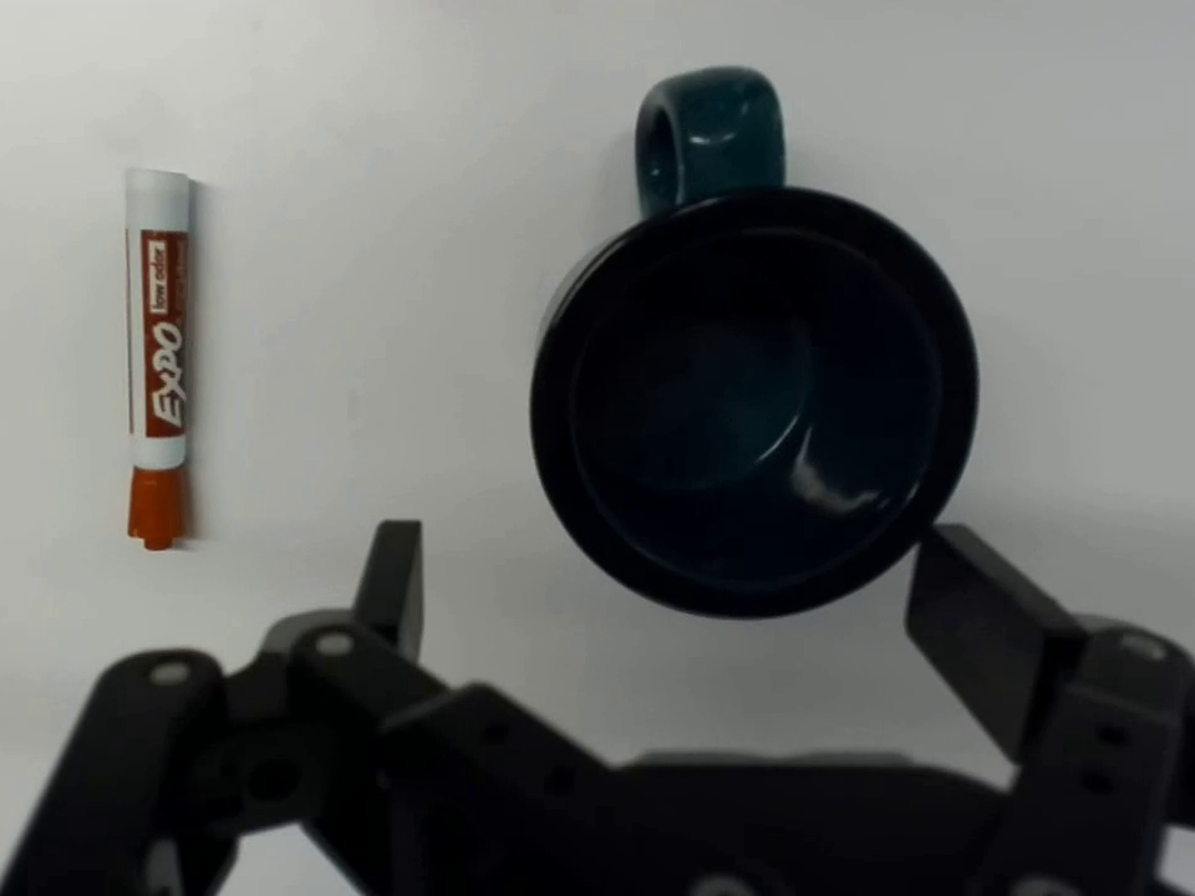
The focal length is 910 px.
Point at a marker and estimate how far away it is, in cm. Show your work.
Position in the image: (156, 188)
Opposite edges: (158, 171), (158, 549)
Apparent size = 549 - 171 = 378 px
Physical size ≈ 12.2 cm
Distance = focal length * physical size / apparent size = 910 * 12.2 / 378 = 29.4 cm
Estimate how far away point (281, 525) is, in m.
0.314
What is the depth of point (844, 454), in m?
0.242
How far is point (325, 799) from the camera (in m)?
0.117
